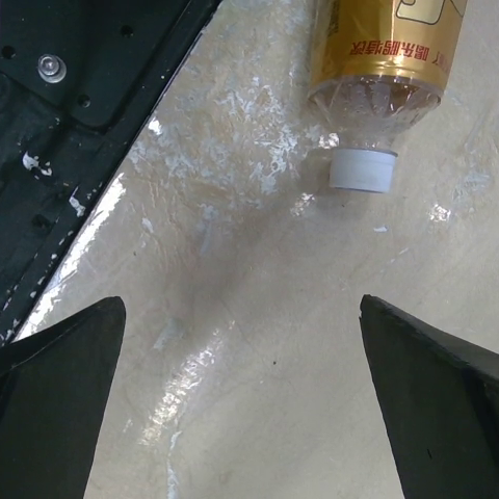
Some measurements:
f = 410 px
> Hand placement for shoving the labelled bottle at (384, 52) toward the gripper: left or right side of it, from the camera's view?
Right
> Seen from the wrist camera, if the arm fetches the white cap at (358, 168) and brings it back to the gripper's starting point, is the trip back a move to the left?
Yes
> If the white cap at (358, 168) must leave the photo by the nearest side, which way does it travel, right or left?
Right
